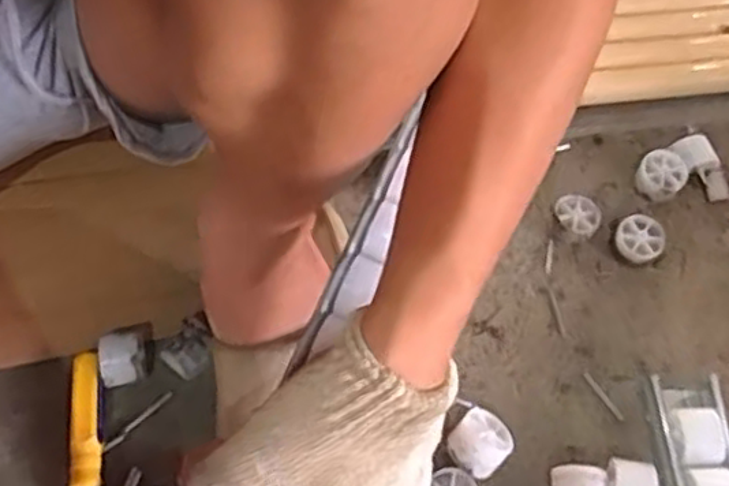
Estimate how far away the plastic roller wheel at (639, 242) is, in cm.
61.2
